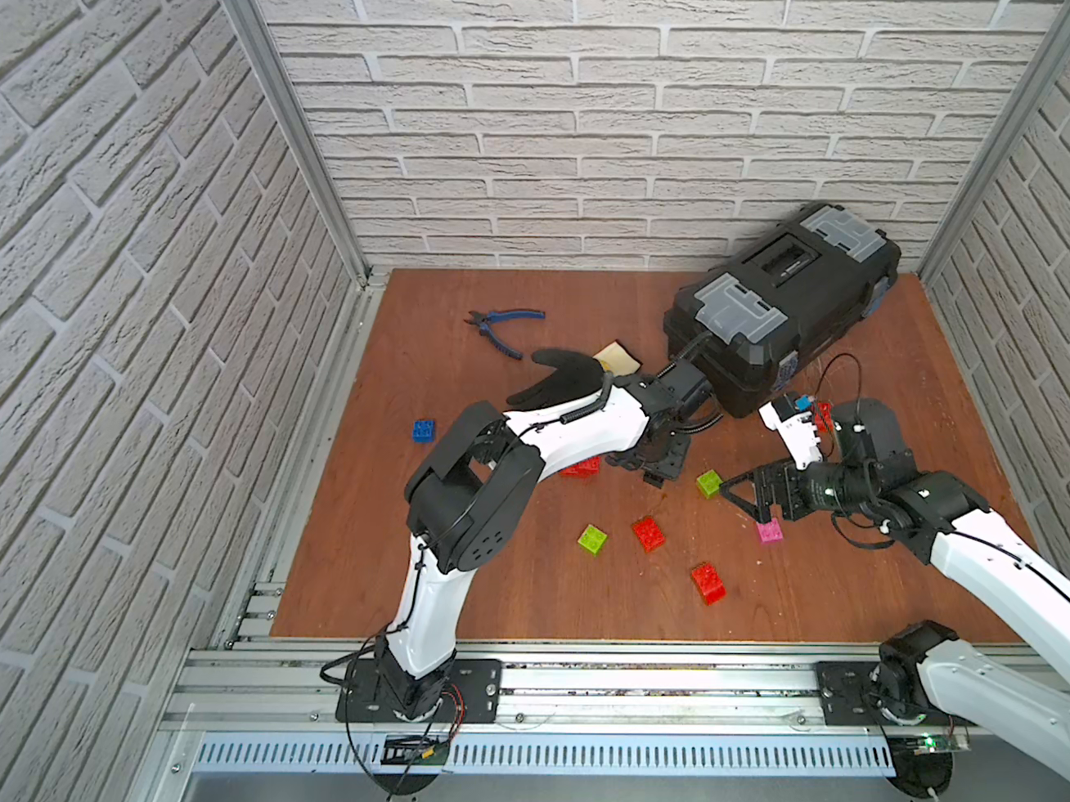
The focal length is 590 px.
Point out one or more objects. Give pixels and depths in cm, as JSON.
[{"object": "black plastic toolbox", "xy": [812, 271], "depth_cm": 99.8}, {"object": "blue handled pliers", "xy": [484, 322], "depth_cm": 112.5}, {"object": "red lego brick", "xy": [709, 583], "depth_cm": 83.2}, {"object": "green lego brick", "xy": [591, 539], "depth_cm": 86.8}]
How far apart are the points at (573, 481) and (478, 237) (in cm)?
55.0
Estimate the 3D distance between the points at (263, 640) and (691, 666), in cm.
58.9
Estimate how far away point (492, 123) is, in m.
1.02
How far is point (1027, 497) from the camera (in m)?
0.97
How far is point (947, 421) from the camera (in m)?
1.01
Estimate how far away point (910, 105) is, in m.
0.99
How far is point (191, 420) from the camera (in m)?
0.77
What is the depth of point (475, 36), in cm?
90.2
